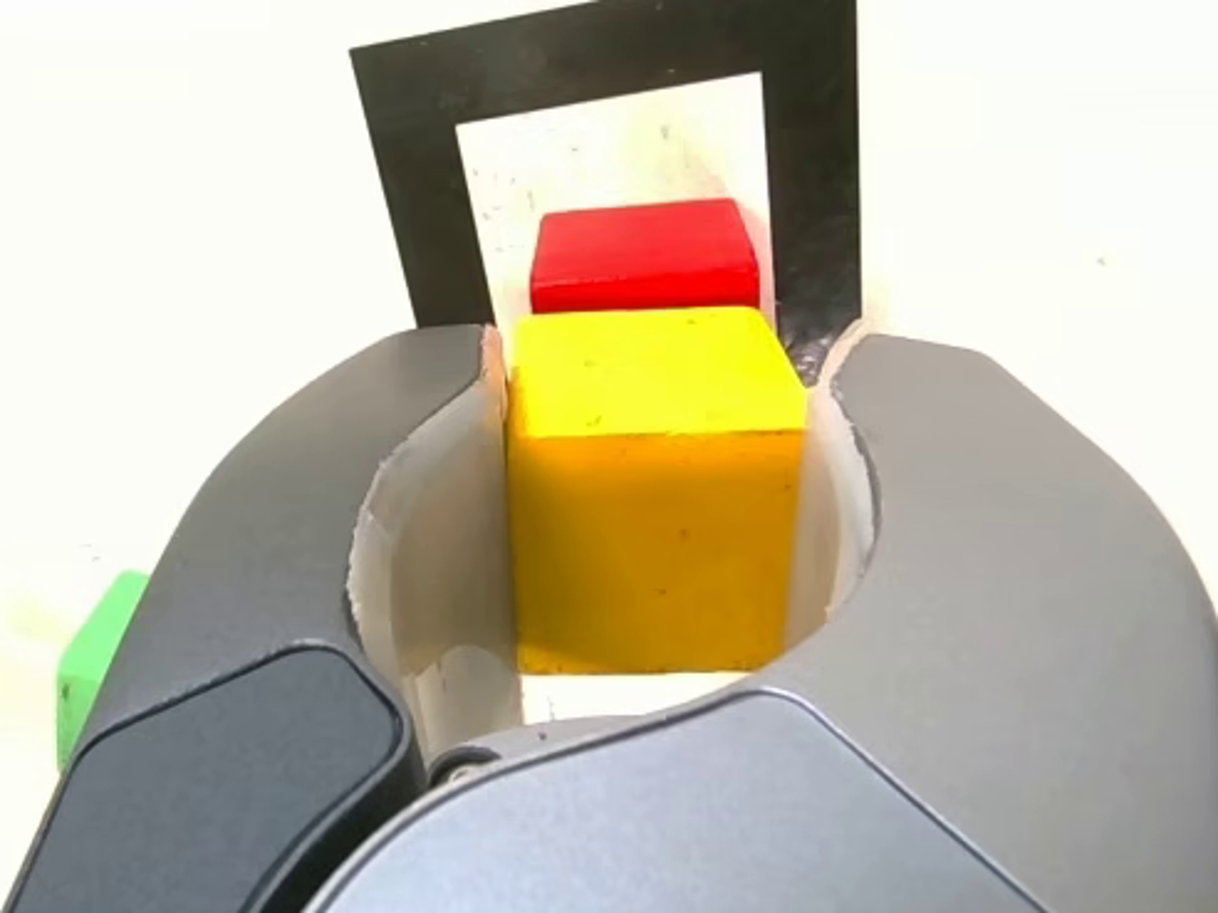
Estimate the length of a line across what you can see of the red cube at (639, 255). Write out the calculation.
Actual size ≈ 3.9 cm
Opposite edges: (536, 259), (754, 251)
Apparent size = √((754 - 536)² + (259 - 251)²) = 218 px
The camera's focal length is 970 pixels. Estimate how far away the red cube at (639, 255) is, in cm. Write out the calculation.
Distance = focal length · actual size / apparent size = 970 · 3.9 / 218 = 17.4 cm
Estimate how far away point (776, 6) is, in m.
0.181
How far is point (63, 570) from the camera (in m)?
0.266
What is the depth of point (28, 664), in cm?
28.6
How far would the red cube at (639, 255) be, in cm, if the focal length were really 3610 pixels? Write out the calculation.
Distance = focal length · actual size / apparent size = 3610 · 3.9 / 218 = 64.6 cm
